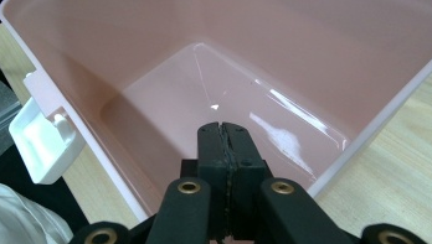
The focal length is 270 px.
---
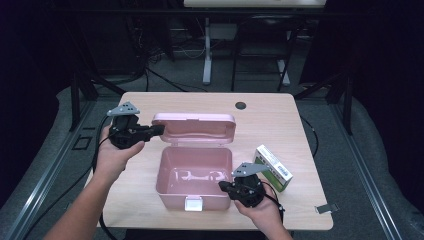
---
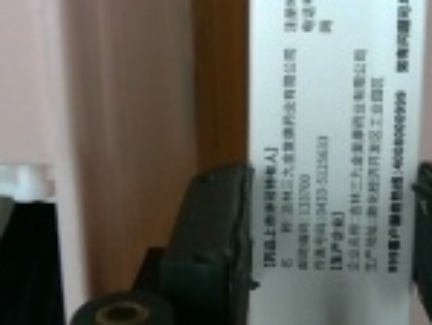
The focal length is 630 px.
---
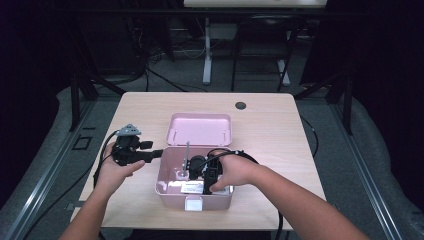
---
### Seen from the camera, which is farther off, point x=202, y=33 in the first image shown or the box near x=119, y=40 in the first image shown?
point x=202, y=33 in the first image shown

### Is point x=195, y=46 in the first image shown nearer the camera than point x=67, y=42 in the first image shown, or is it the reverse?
point x=67, y=42 in the first image shown

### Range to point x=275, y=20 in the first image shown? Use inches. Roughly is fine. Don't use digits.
eight inches

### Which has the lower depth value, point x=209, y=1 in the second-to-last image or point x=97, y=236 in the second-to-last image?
point x=97, y=236 in the second-to-last image

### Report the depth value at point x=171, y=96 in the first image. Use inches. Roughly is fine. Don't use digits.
eleven inches

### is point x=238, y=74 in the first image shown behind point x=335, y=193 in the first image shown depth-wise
yes

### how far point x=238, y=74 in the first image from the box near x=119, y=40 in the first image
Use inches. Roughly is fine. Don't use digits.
five inches

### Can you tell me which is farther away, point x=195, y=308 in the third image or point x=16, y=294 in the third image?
point x=16, y=294 in the third image

